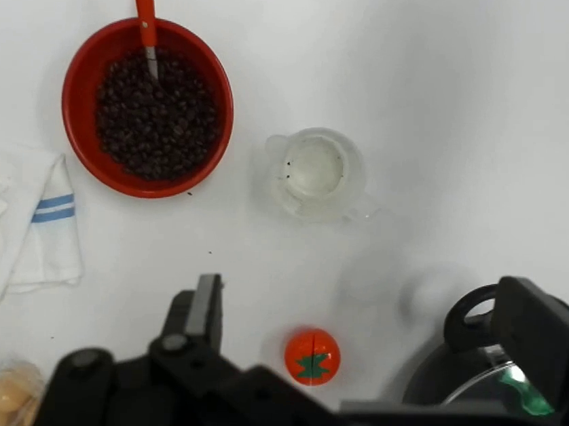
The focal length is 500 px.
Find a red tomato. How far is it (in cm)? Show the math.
Pixel: (312, 357)
Edge pixels: (312, 328), (312, 386)
Size in the image = 386 − 328 = 58 px
Real size ≈ 6.1 cm
Depth = focal length × real size ÷ size in the image = 500 × 6.1 ÷ 58 = 52.6 cm
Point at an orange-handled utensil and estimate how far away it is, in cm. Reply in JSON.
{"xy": [145, 22], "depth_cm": 43.0}
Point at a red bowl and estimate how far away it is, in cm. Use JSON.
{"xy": [79, 114], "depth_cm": 48.0}
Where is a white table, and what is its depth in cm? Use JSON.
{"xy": [506, 125], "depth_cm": 49.1}
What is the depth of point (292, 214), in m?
0.534
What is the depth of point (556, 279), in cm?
52.2
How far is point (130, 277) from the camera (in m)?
0.565
